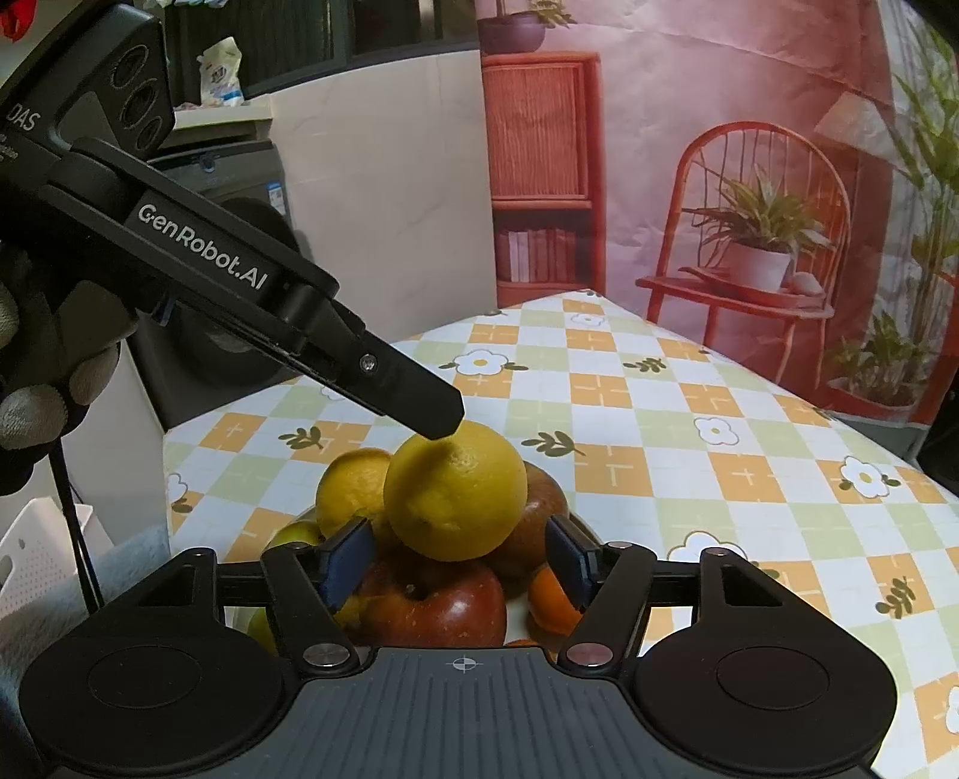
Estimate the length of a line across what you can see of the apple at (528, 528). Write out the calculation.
True size: about 5.6 cm
Endpoints: (506, 579), (551, 477)
Apparent size = sqrt((551 - 506)^2 + (579 - 477)^2) = 111 px
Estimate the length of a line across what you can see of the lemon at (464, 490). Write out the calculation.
True size: about 5.0 cm
Endpoints: (386, 513), (525, 473)
Apparent size = sqrt((525 - 386)^2 + (513 - 473)^2) = 145 px
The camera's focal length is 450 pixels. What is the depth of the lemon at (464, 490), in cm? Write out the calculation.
Distance from the camera = focal length * true size / apparent size = 450 * 5.0 / 145 = 15.5 cm
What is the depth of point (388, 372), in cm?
10.6
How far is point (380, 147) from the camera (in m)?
0.998
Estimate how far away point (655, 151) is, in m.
0.625
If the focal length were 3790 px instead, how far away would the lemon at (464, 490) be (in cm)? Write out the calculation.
Distance from the camera = focal length * true size / apparent size = 3790 * 5.0 / 145 = 130.7 cm
